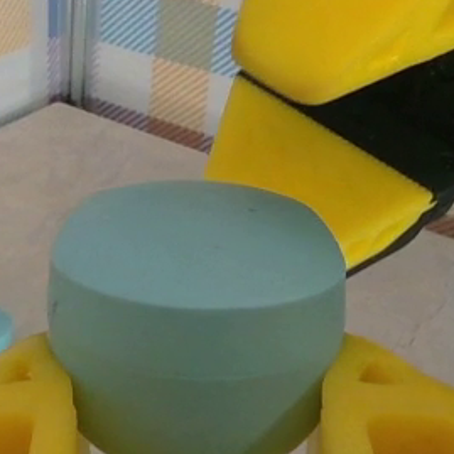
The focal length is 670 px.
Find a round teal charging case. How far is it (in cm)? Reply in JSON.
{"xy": [194, 297], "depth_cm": 7.0}
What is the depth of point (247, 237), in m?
0.083
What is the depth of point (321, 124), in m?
0.164
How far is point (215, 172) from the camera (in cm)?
14.9
